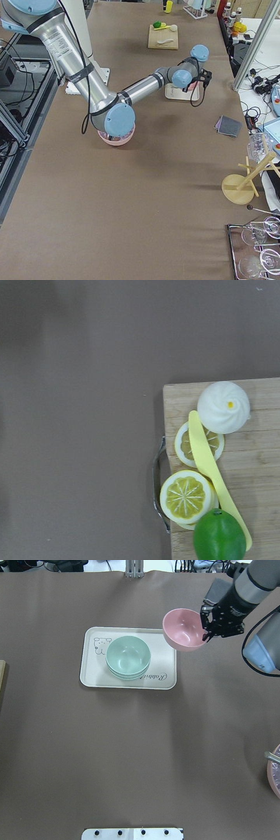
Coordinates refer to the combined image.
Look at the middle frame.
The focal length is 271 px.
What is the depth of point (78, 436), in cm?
33.3
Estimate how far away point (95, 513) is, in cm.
33.0
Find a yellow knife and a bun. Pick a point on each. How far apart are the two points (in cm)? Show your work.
Yellow knife: at (209, 473), depth ≈ 31.4 cm
Bun: at (223, 406), depth ≈ 28.9 cm
Offset in the image plane ≈ 7.7 cm
Depth offset = 31.4 - 28.9 = 2.5 cm
Total distance = √(offset in the image plane² + depth offset²) = √(7.7² + 2.5²) = 8.1 cm
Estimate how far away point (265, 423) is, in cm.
33.1
